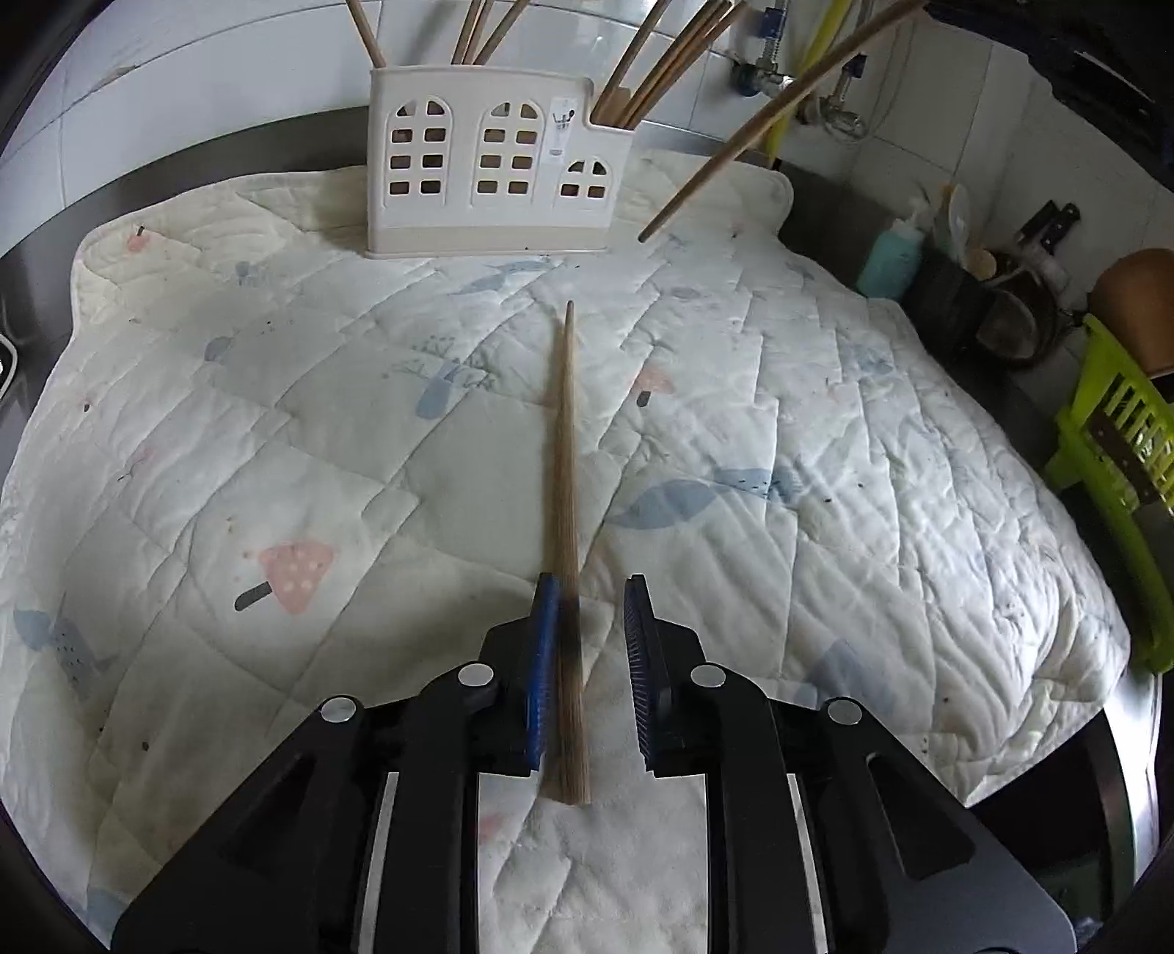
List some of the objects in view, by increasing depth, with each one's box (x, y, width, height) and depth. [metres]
1. wooden chopstick: [551, 302, 38, 502]; 0.097 m
2. white plastic basket: [368, 65, 266, 192]; 0.238 m
3. teal pump bottle: [856, 197, 72, 104]; 0.426 m

